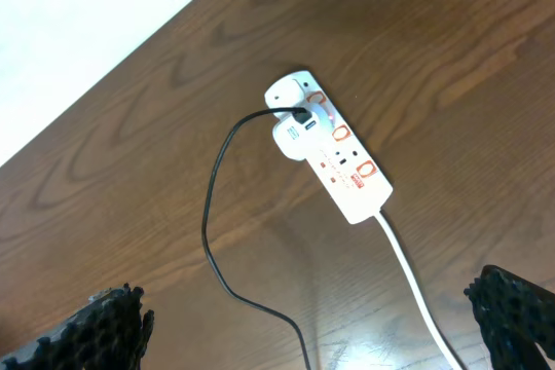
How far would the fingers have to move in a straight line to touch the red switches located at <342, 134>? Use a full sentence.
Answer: Measured from the fingertips, the red switches located at <342, 134> is 33.1 cm away.
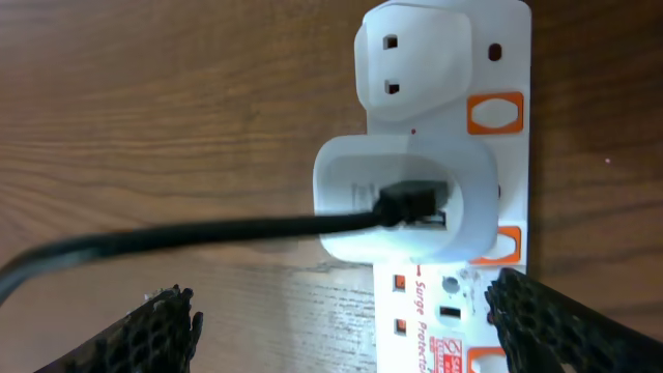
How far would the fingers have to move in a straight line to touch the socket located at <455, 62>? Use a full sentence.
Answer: Measured from the fingertips, the socket located at <455, 62> is 10.3 cm away.
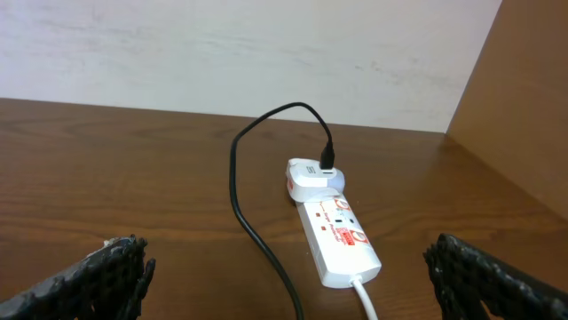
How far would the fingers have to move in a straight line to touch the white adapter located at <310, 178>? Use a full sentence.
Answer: Measured from the fingertips, the white adapter located at <310, 178> is 26.1 cm away.
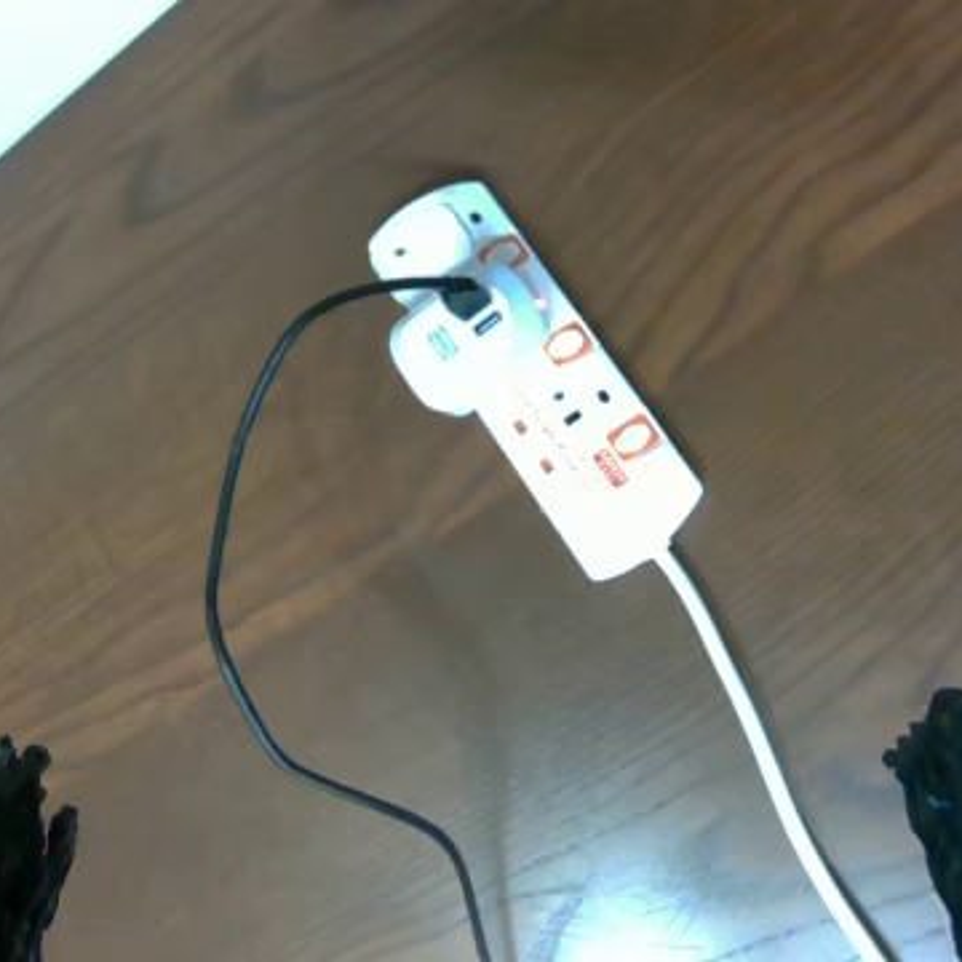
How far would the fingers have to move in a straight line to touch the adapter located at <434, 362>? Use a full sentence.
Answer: Measured from the fingertips, the adapter located at <434, 362> is 30.6 cm away.
